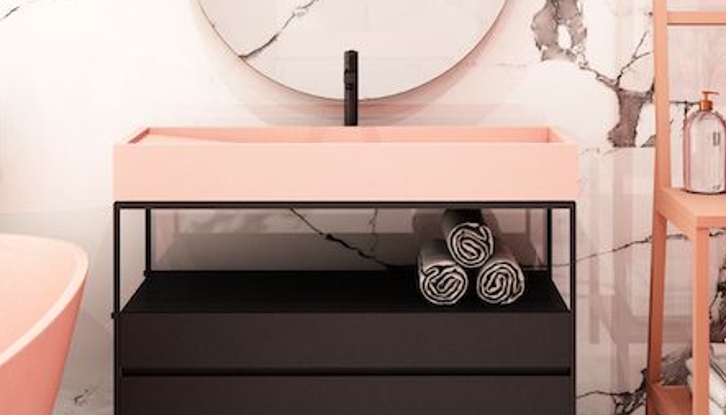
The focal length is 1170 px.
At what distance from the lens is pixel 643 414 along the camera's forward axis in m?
3.09

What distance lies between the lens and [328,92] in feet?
9.78

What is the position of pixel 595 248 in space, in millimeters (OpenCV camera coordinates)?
(607, 106, 3054)

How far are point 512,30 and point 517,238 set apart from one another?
0.54m

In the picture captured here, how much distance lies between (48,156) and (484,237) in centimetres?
117

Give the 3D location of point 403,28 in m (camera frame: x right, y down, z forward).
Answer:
(0.10, -0.45, 2.96)

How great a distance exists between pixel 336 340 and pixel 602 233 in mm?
847

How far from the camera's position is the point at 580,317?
309cm

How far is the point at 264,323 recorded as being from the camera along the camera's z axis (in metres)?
2.60

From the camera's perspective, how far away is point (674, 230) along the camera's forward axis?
3025mm

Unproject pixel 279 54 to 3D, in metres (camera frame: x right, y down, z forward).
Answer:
(-0.21, -0.39, 2.97)

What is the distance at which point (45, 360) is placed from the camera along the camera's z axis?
207 cm

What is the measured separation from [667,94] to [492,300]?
2.18 ft

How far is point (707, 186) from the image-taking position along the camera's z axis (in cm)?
270

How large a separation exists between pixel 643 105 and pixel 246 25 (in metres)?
1.04

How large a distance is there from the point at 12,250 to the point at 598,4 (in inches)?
61.4

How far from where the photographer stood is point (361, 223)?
10.0 feet

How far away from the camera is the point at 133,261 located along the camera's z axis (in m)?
3.09
